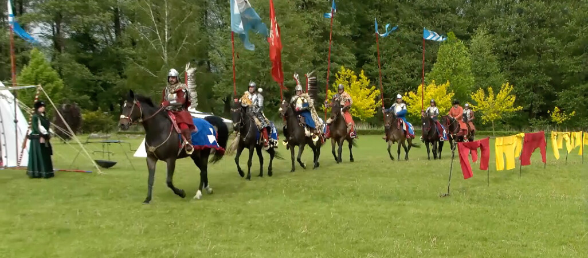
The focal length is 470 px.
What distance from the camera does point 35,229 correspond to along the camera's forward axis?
24.3 feet

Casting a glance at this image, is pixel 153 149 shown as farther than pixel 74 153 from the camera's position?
No

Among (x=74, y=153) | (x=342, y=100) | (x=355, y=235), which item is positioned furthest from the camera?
(x=74, y=153)

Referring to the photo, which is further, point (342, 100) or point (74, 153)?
point (74, 153)

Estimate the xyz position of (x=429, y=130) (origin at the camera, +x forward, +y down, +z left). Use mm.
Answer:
(19266, 59, -5600)

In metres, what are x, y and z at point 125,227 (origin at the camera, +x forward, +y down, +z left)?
(7.48, 1.59, 2.71)

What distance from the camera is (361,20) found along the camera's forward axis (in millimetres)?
56312

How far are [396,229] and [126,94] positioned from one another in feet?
19.3

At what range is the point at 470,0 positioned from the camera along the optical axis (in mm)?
57656

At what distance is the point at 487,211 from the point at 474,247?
7.48ft

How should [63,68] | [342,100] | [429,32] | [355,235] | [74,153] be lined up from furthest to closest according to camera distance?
1. [63,68]
2. [429,32]
3. [74,153]
4. [342,100]
5. [355,235]

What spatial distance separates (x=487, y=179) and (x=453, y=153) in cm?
123

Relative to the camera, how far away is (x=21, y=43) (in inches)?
1619

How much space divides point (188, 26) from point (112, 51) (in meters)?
9.60

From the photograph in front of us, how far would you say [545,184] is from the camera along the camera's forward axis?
452 inches

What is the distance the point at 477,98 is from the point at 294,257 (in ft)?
133

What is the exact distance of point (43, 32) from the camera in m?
43.5

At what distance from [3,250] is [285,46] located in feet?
120

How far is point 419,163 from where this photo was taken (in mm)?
16031

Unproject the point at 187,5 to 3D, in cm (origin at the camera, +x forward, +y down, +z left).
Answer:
(4375, -1159, 997)

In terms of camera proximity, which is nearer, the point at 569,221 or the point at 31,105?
the point at 569,221

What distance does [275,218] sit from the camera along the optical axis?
26.5 ft

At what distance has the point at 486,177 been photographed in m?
12.6
